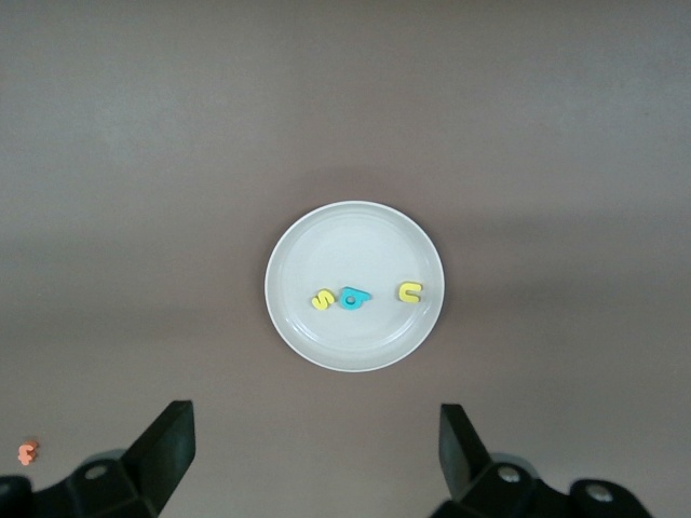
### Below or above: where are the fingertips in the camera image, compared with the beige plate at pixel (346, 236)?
In the camera image, the fingertips are below the beige plate at pixel (346, 236).

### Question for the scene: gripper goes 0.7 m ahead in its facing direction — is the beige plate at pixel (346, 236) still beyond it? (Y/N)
N

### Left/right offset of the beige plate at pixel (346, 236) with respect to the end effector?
About 0.4 in to the right, I think.

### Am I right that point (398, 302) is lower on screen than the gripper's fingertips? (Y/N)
N.

